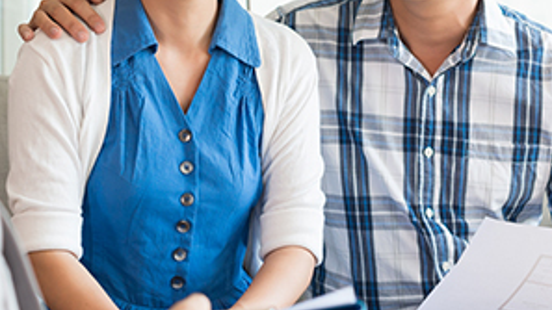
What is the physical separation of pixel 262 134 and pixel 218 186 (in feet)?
0.39

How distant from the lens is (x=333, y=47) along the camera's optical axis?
6.18 ft

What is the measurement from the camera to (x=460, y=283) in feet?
4.88

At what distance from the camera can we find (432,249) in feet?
5.92

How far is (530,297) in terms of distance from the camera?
4.96 ft

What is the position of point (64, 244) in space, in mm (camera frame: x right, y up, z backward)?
(-277, -117, -1458)

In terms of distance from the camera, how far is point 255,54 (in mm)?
1633

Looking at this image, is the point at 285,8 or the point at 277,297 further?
the point at 285,8

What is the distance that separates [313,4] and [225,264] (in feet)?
1.83

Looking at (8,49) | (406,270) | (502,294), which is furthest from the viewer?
(8,49)

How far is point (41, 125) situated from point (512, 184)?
803mm

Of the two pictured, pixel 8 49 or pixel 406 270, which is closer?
pixel 406 270

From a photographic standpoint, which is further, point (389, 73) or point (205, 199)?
point (389, 73)

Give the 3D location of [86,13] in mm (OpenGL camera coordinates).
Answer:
(-271, 202, -1580)

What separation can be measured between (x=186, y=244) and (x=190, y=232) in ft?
0.05

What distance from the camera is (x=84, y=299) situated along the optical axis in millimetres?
1438

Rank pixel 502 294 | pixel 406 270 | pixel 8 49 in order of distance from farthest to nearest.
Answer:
1. pixel 8 49
2. pixel 406 270
3. pixel 502 294

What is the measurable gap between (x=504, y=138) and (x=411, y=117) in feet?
0.52

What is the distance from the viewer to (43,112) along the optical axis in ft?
4.92

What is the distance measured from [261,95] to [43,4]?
1.14ft

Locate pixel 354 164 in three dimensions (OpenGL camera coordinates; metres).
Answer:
(0.13, -0.01, -1.83)

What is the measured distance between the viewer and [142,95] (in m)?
1.54

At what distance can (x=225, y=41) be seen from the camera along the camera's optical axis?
5.26ft
